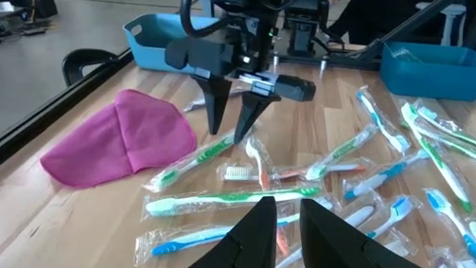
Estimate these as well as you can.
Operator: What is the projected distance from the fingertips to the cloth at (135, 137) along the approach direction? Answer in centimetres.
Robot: 31 cm.
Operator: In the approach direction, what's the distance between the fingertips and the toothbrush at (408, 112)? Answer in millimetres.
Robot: 365 mm.
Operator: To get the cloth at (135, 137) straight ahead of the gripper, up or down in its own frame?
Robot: Down.
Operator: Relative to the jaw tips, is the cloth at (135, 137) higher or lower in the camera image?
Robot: Higher.
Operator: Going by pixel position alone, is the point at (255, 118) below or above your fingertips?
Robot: Above.
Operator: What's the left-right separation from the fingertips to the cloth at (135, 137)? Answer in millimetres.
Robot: 184 mm to the left.
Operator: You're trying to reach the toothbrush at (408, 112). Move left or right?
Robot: Right.
